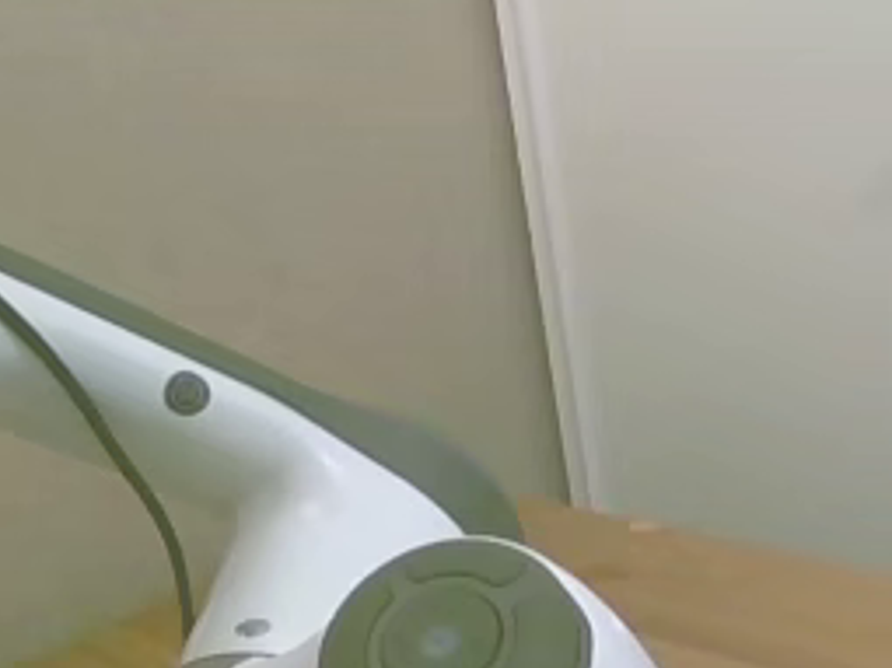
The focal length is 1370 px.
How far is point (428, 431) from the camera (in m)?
0.475
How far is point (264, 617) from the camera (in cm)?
42.2
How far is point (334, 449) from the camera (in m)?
0.457
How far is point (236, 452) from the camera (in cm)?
44.7
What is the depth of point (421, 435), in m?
0.471
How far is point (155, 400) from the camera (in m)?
0.429
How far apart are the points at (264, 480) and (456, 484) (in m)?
0.064
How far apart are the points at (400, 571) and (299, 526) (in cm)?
8.6
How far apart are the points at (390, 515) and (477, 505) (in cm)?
3.4
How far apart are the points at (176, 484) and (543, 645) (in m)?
0.175
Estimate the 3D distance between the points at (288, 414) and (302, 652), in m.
0.102
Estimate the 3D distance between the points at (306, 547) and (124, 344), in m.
0.085
